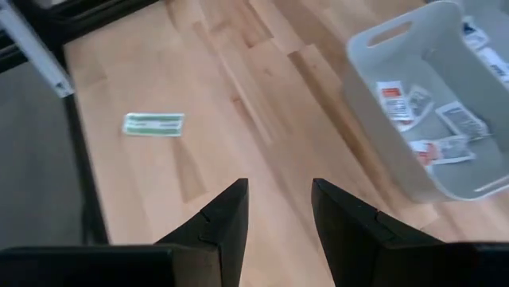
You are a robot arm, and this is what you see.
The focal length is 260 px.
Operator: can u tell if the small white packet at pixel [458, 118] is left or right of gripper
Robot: right
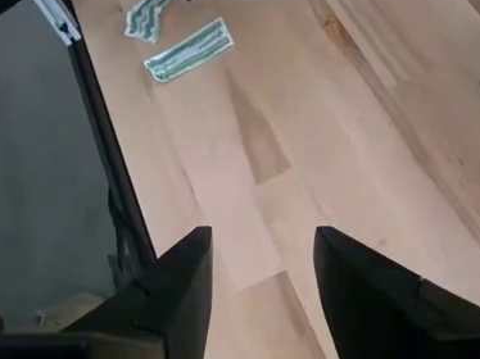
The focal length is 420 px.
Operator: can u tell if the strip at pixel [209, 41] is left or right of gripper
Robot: left
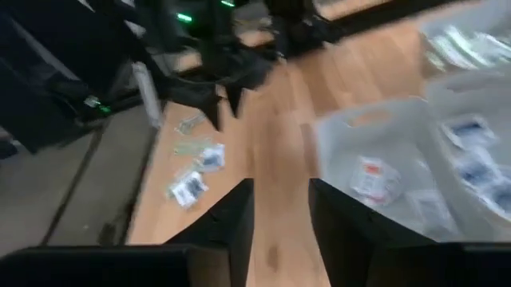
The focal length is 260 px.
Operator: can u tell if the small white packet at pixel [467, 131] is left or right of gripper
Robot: right
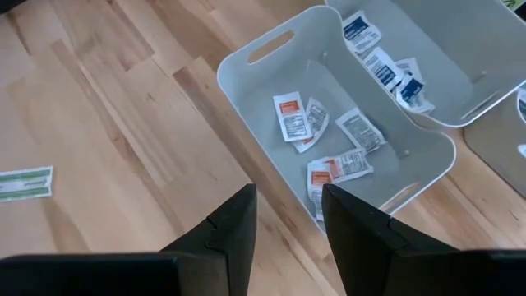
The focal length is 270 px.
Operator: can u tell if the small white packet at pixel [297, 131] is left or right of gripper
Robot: right
